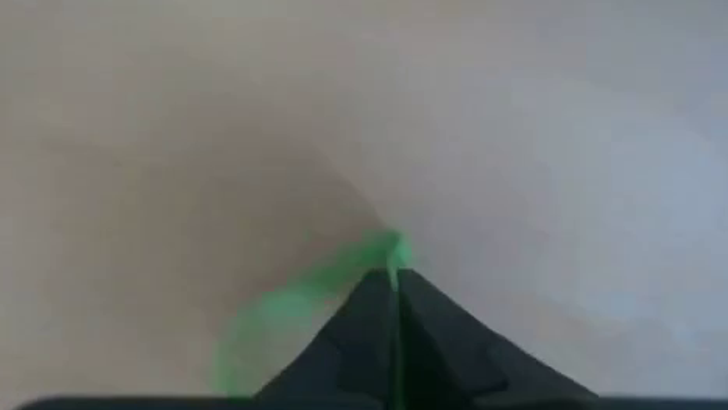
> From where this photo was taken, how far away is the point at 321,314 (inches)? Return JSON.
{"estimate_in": 4.5}
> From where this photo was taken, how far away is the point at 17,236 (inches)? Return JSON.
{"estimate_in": 4.0}
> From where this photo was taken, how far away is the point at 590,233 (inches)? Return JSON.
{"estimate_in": 4.8}
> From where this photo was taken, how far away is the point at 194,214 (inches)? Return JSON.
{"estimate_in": 4.2}
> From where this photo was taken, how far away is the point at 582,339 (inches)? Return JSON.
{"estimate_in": 4.9}
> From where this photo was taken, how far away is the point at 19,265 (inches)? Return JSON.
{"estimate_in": 4.0}
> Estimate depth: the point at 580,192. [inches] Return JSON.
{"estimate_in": 4.7}
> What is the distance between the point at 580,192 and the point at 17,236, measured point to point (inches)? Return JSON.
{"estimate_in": 4.9}
